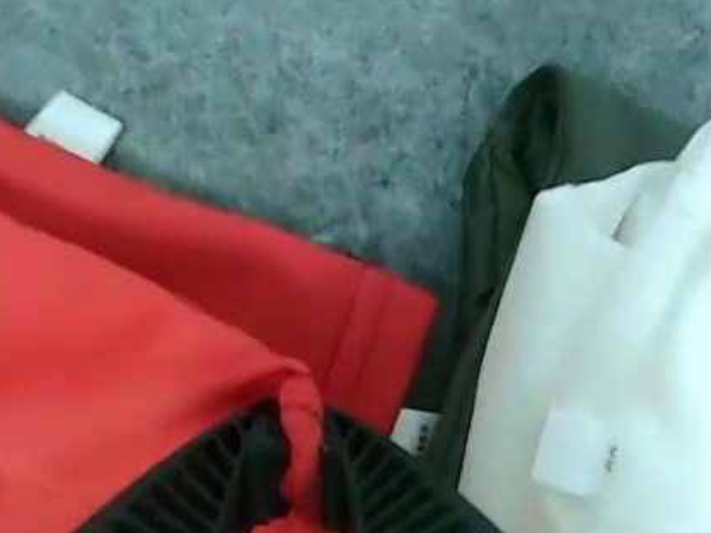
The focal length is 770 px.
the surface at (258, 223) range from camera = 155mm
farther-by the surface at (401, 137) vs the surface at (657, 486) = 51mm
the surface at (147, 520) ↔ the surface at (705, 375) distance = 90mm
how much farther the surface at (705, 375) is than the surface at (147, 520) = 27mm
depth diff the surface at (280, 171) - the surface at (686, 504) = 45mm
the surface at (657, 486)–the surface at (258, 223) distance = 87mm
